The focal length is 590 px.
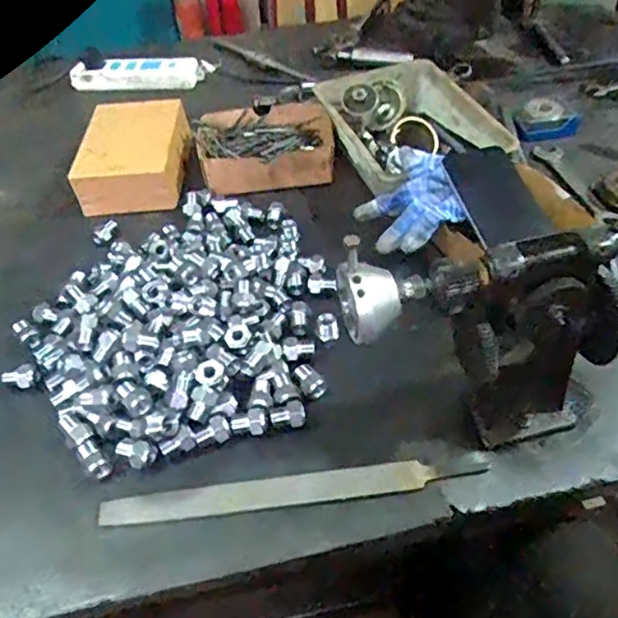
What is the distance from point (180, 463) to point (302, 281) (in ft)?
0.743

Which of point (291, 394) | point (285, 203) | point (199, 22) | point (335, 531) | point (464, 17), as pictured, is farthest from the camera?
point (199, 22)

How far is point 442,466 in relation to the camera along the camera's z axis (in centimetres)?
47.6

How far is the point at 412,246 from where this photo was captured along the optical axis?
60.5cm

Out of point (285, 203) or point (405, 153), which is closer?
point (405, 153)

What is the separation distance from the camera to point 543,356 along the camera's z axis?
472 mm

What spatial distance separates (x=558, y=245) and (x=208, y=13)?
223.6 cm

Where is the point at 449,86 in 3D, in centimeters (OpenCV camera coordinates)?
(18.7, -29.4, 78.6)

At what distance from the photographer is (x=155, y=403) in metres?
0.509

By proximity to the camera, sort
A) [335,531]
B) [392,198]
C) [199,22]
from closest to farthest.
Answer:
[335,531], [392,198], [199,22]

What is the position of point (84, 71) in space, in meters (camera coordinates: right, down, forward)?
(-0.369, -0.390, 0.973)

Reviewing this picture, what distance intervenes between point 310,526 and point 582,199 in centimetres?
52.1

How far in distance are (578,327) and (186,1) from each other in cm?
229.0

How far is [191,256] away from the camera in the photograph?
59.2 centimetres

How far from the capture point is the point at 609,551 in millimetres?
497

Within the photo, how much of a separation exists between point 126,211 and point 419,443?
0.465 meters

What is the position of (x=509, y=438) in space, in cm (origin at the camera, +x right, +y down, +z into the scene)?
(16.7, 10.7, 49.2)

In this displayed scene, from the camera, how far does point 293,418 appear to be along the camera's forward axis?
498 mm

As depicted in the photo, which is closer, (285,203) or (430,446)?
(430,446)

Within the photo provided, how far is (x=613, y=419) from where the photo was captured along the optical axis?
0.503 meters

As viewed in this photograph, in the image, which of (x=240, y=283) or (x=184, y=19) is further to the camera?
(x=184, y=19)

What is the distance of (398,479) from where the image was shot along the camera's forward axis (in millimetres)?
465

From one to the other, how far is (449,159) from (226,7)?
75.33 inches
